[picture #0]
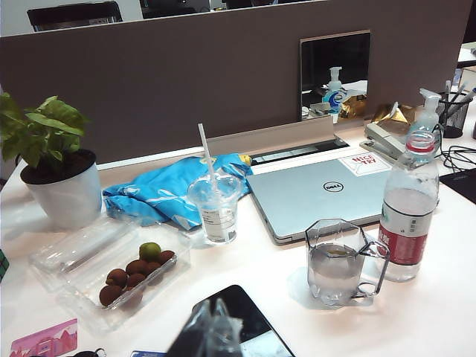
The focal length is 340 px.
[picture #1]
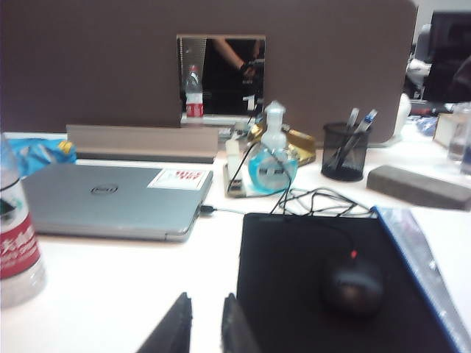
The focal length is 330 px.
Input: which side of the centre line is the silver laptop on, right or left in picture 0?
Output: right
